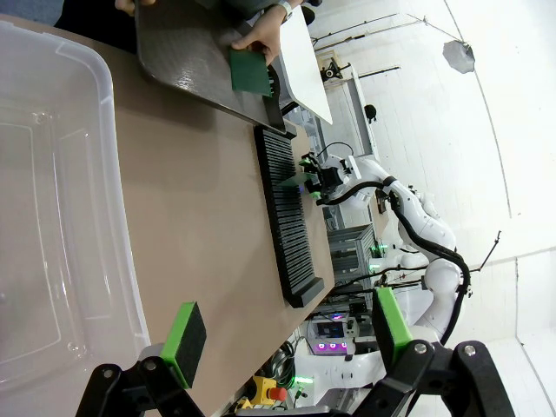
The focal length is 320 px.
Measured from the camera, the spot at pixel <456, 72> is 318 cm away.
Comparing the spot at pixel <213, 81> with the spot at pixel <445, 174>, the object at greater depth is the spot at pixel <445, 174>.
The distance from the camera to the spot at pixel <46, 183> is 28 cm.
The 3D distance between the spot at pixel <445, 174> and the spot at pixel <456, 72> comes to 130 cm.
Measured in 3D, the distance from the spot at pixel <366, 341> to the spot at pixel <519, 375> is 225 cm.
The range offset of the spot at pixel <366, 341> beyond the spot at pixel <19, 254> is 239 cm.
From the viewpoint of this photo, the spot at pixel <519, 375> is 261 cm away.
